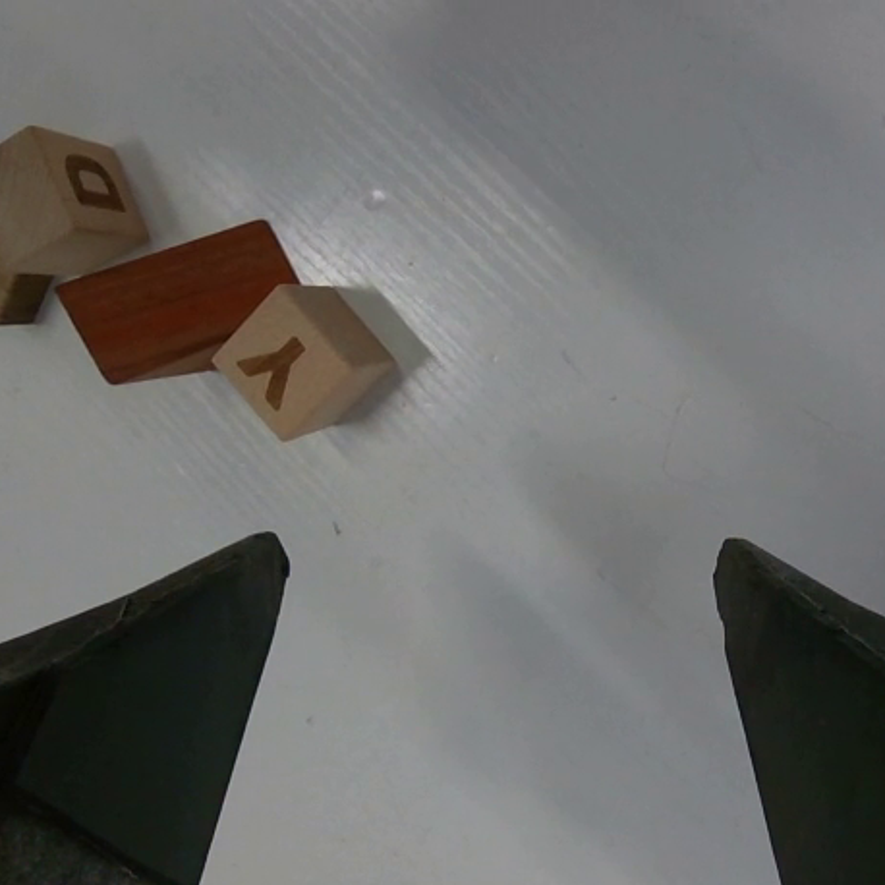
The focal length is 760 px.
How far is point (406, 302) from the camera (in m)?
0.218
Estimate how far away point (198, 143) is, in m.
0.223
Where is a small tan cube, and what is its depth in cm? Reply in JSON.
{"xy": [304, 358], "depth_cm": 19.7}
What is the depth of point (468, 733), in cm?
24.1
